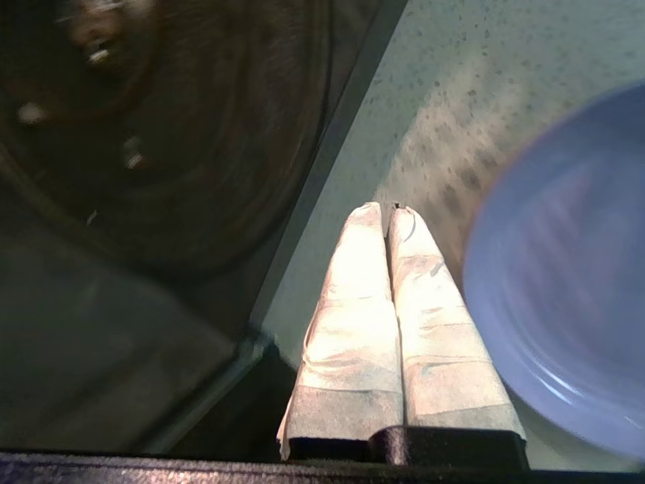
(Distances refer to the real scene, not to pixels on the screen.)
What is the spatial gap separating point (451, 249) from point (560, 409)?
0.353ft

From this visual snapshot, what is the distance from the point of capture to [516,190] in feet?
0.688

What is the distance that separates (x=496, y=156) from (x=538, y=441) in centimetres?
17.3

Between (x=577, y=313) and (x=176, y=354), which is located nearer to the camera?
(x=577, y=313)

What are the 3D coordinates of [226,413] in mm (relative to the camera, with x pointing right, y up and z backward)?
(-64, -117, -296)

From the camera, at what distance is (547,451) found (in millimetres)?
254

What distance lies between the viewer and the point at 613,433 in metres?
0.229

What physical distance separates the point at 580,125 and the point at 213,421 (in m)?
0.275

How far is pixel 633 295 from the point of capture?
0.204 meters

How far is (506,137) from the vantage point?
0.729 ft

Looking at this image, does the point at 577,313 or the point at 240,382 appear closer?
the point at 577,313

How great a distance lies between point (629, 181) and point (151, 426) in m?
0.303

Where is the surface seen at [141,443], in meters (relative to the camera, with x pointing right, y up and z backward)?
(-0.113, -0.126, -0.275)

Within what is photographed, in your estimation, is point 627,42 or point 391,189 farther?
point 391,189

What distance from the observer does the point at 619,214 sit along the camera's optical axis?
19.5 centimetres

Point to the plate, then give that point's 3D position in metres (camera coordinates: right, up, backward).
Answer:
(614, 268), at (0.143, -0.013, -0.204)

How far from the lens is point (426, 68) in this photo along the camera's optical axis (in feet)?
0.751

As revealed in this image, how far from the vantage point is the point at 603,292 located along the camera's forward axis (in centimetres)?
21.0
